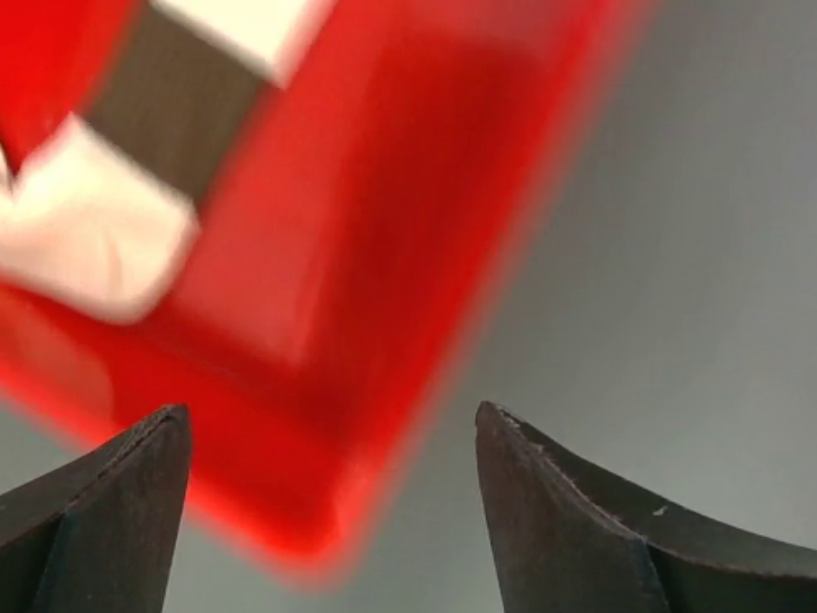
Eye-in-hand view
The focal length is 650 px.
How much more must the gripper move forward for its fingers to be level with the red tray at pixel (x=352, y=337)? 0.092 m
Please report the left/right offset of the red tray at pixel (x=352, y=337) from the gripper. Right by 0.009 m
